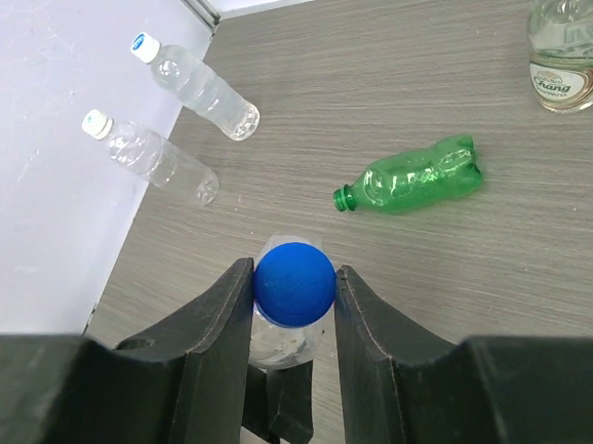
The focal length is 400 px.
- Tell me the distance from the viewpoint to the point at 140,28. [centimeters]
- 75.7 centimetres
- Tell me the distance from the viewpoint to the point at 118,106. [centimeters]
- 74.9 centimetres
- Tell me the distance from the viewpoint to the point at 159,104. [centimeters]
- 81.2 centimetres
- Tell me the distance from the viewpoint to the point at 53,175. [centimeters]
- 68.1 centimetres
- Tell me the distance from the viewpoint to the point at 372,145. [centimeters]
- 50.9 centimetres
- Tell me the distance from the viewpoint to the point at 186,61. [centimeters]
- 52.8 centimetres
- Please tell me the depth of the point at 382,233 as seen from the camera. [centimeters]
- 46.0 centimetres
